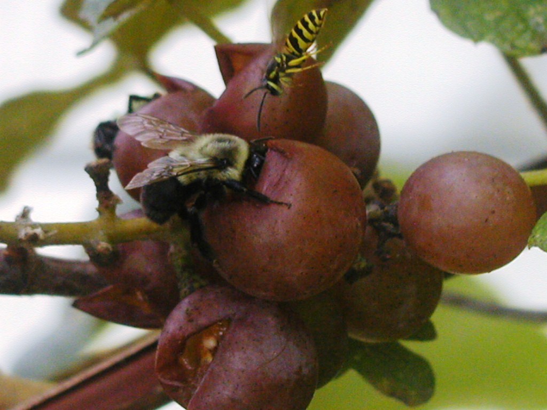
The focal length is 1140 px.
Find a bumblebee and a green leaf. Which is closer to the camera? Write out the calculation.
Bumblebee: at (190, 171), depth ≈ 13.3 cm
Green leaf: at (393, 370), depth ≈ 16.3 cm
Compare the depths: 13.3 < 16.3
Answer: bumblebee
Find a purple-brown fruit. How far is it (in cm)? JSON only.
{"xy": [290, 230], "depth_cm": 12.5}
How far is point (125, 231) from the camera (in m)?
0.132
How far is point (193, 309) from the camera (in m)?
0.132
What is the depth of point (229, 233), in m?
0.128
